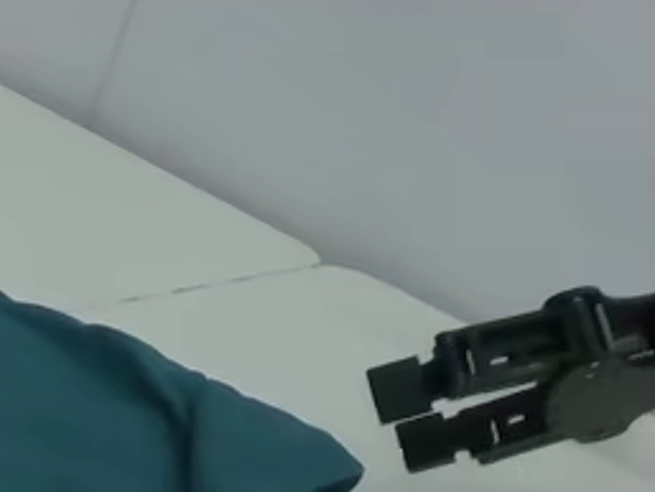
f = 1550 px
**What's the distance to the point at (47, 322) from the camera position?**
Depth: 24.3 inches.

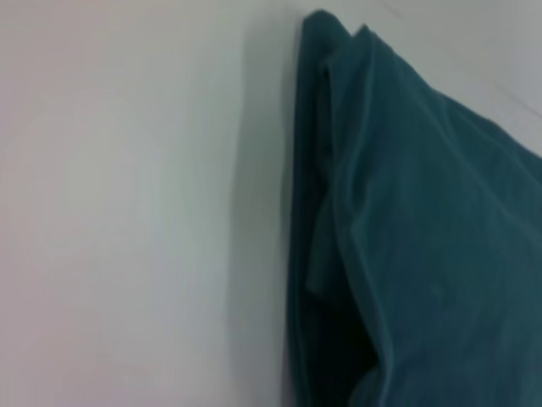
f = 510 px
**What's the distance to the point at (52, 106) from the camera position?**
Depth: 7.5 inches.

